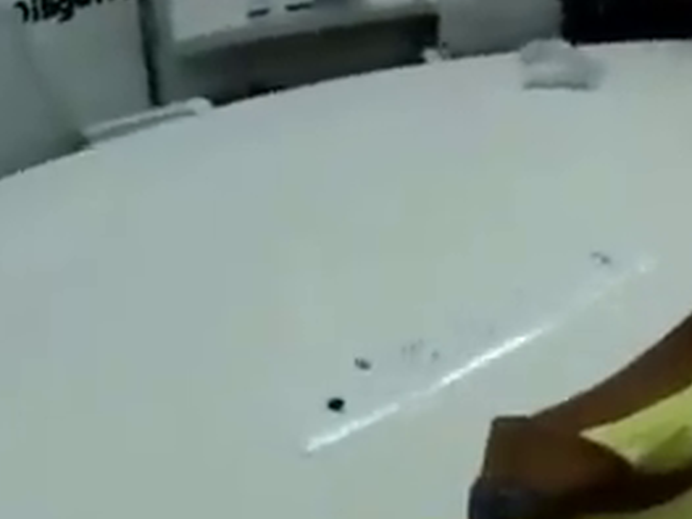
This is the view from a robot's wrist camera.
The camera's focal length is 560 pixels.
What is the range offset of the point at (288, 64) behind the point at (317, 517)? -> 84.3 in
How much larger is the depth of the point at (517, 254) than that of the point at (167, 480)? -> 5.5 in
Let me know the depth of the point at (538, 343). -> 12.5 in
Quick one: depth of the point at (580, 77)? -> 30.4 in
Please determine how far apart the point at (167, 480) and the point at (580, 77) are. -> 30.7 in
Please estimate how far the point at (517, 254) lies from the point at (369, 375). -> 6.3 in
the depth at the point at (369, 375)? -> 12.3 in
Please determine how far apart the point at (538, 343) and the point at (317, 517) are. -> 6.6 in
